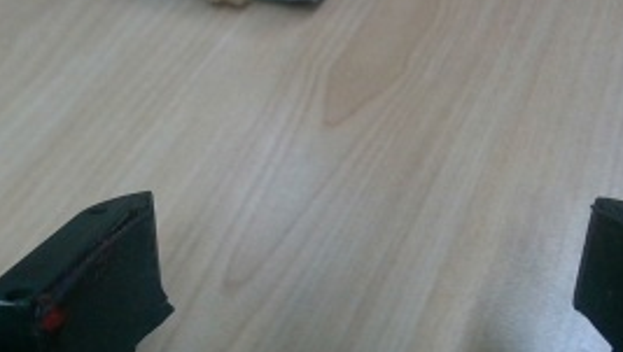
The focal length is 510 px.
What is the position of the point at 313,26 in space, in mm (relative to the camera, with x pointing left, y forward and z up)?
(-1, 187, 54)

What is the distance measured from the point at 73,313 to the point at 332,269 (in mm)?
74

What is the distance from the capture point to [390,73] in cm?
17.0

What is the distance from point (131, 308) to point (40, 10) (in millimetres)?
172

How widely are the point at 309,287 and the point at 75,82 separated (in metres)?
0.12

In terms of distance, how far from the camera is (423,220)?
0.14 m

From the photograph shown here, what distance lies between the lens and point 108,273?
0.08 metres

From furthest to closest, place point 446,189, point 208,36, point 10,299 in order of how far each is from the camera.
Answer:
point 208,36, point 446,189, point 10,299

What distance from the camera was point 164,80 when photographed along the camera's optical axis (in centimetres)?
17.8

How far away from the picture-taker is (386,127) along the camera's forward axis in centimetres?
15.7

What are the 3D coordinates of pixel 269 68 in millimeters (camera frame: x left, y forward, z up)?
(14, 177, 37)

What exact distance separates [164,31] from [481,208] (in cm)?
13.2

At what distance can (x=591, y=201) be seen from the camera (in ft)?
0.45

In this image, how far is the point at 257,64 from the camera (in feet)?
0.58

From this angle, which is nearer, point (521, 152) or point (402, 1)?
point (521, 152)

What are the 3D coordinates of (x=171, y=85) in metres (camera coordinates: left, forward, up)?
(0.048, 0.177, 0.031)

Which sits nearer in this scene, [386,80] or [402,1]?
[386,80]

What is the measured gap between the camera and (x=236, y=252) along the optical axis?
0.14 meters

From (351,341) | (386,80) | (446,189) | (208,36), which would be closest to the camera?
(351,341)

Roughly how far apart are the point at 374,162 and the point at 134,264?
0.08 metres

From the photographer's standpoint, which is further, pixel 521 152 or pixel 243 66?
pixel 243 66

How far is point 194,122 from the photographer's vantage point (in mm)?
166

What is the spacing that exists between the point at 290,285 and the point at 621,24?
14.5 centimetres
